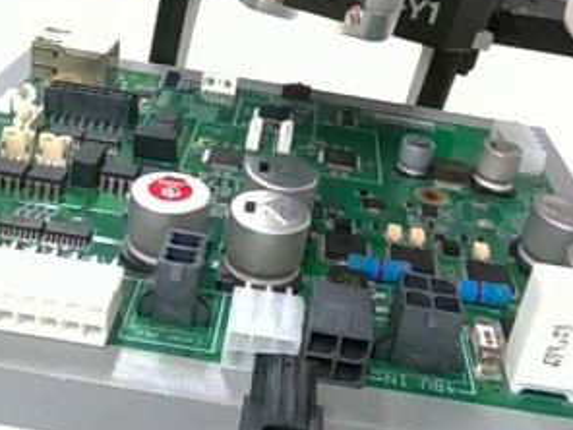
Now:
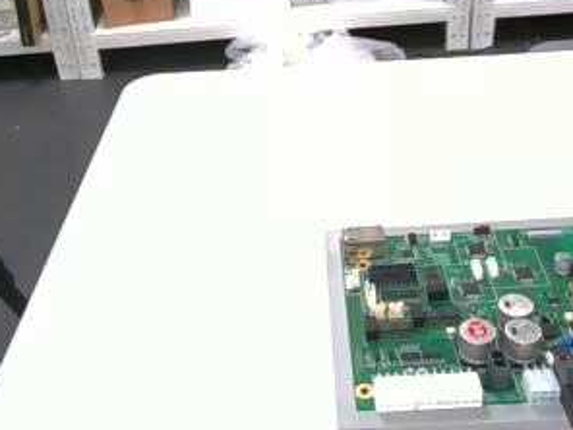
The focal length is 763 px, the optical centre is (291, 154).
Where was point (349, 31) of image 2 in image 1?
hidden
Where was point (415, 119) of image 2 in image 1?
[316, 74]
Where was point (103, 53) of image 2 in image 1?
hidden
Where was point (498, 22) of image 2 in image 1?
hidden
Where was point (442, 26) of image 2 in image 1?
hidden
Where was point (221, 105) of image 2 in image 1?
[85, 12]
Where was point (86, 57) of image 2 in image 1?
hidden
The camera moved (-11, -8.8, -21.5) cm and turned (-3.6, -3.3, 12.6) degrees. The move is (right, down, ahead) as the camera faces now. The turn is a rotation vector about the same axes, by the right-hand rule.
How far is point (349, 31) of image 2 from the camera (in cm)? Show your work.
In image 1: hidden, so can't triangulate
Estimated depth ≈ 263.3 cm
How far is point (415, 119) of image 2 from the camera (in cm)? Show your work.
In image 1: (316, 74)
Lens distortion: small
Corrected for the turn = (316, 74) rotated by (3.6, 3.3, -12.6) degrees = (337, 17)
Parallax in y = 17 - 119 = -102 px
Pixels from centre = 17 - 154 = -137 px
Depth = (focal length × move down - pixels from centre × move ahead) / parallax = (763 × (-8.8) - (-137) × (-21.5)) / (-102) = (-6714.4 - 2945.5) / (-102) = -9659.9 / (-102) = 94.7 cm
